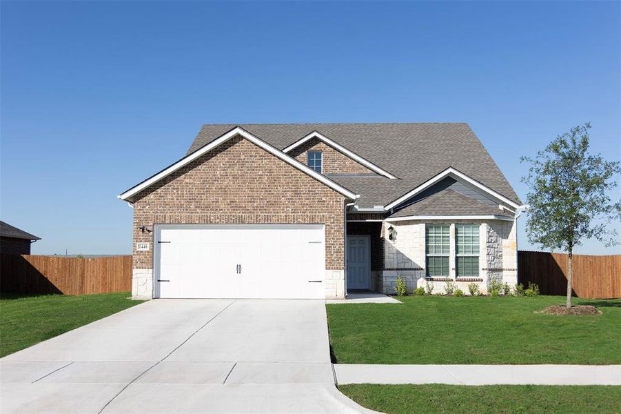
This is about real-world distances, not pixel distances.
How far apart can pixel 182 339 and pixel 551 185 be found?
11.9 m

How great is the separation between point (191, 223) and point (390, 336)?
910cm

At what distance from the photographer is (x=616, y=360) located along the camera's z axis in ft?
33.3

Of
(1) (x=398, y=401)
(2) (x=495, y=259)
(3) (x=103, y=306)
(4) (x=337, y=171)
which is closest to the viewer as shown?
(1) (x=398, y=401)

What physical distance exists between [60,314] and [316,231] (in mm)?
8501

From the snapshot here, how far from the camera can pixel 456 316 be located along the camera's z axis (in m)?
14.9

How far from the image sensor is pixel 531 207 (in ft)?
55.6

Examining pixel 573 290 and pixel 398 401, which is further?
pixel 573 290

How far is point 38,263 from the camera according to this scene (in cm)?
2542

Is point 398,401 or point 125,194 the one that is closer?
point 398,401

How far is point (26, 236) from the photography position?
1234 inches

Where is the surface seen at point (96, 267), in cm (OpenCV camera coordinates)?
(-1007, 283, 2481)

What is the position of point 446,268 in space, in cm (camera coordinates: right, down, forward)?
(523, 238, 2036)

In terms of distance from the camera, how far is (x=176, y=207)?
729 inches

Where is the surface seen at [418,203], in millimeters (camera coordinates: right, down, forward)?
(4321, -152, 21234)

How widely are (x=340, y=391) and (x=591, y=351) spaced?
6.01m

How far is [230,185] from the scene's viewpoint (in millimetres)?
18547

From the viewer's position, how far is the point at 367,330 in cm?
1272

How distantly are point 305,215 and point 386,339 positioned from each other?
7375 mm

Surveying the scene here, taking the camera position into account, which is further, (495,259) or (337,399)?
(495,259)

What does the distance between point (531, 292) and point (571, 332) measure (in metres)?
8.27

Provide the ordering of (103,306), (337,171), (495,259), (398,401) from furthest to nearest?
(337,171), (495,259), (103,306), (398,401)

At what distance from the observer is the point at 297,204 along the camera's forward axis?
1848 centimetres
